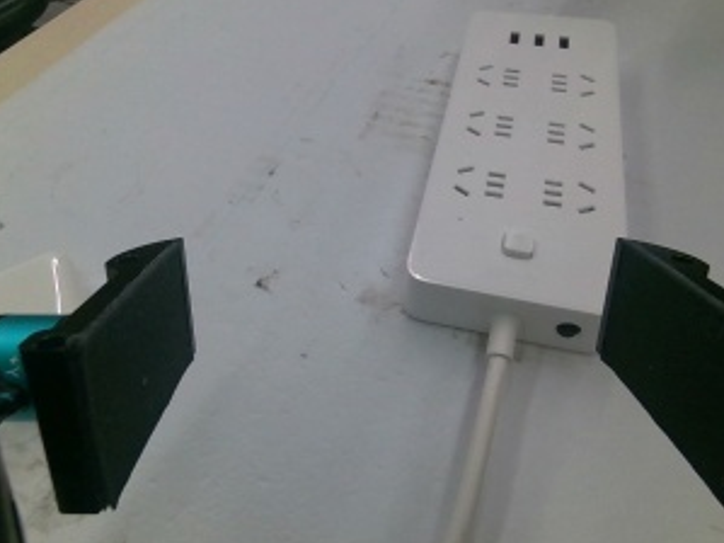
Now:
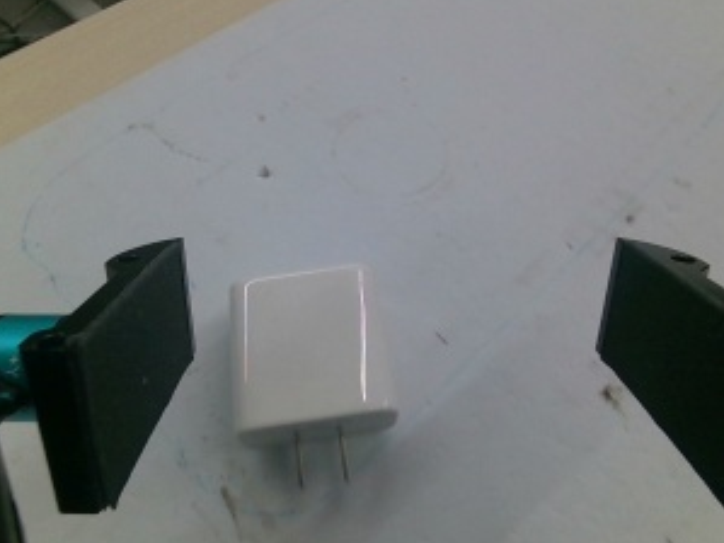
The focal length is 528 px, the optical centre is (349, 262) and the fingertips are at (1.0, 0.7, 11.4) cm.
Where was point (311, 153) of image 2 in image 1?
[35, 202]
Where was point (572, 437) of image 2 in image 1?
[237, 317]
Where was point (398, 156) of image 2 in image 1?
[103, 183]
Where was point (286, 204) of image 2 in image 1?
[18, 242]
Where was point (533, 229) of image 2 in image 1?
[204, 200]
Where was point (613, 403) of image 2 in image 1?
[264, 288]
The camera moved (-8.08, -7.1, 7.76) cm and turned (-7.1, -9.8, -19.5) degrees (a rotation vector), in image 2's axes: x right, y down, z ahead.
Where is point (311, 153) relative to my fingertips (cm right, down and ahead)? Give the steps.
Same point in image 1: (35, 202)
Lens distortion: small
With the camera's turn undone = (35, 202) rotated by (7.1, 9.8, 19.5) degrees = (184, 60)
Parallax in x = 184 − 311 = -127 px
Pixels from centre = 184 − 349 = -165 px
Depth = (focal length × move right − pixels from centre × move ahead) / parallax = (528 × (-8.08) − (-165) × 7.76) / (-127) = (-4266.24 − (-1280.4)) / (-127) = -2985.84 / (-127) = 23.5 cm
Right of the camera = (x − centre x) × depth / focal length = (311 − 349) × 23.5 / 528 = -1.7 cm
Down from the camera = (y − centre y) × depth / focal length = (153 − 262) × 23.5 / 528 = -4.9 cm
From the fingertips = (right, down, depth) − fingertips = (-1.7, -4.9, 23.5) − (1.0, 0.7, 11.4) = (-2.7, -5.6, 12.1) cm
Between the fingers? no
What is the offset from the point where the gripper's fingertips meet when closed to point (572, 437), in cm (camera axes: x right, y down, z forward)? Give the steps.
Same point in image 1: (237, 317)
Lens distortion: small
With the camera's turn undone = (237, 317) rotated by (7.1, 9.8, 19.5) degrees = (327, 227)
Parallax in x = 327 − 572 = -245 px
Pixels from centre = 327 − 349 = -22 px
Depth = (focal length × move right − pixels from centre × move ahead) / parallax = (528 × (-8.08) − (-22) × 7.76) / (-245) = (-4266.24 − (-170.72)) / (-245) = -4095.52 / (-245) = 16.7 cm
Right of the camera = (x − centre x) × depth / focal length = (572 − 349) × 16.7 / 528 = 7.1 cm
Down from the camera = (y − centre y) × depth / focal length = (437 − 262) × 16.7 / 528 = 5.5 cm
From the fingertips = (right, down, depth) − fingertips = (7.1, 5.5, 16.7) − (1.0, 0.7, 11.4) = (6.1, 4.8, 5.3) cm
Between the fingers? no
